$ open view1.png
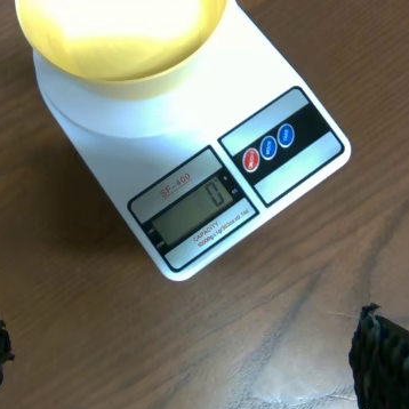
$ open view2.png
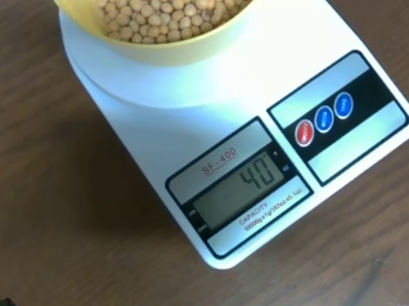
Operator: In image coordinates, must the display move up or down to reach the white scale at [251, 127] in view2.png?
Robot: up
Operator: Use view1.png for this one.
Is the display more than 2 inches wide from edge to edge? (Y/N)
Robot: N
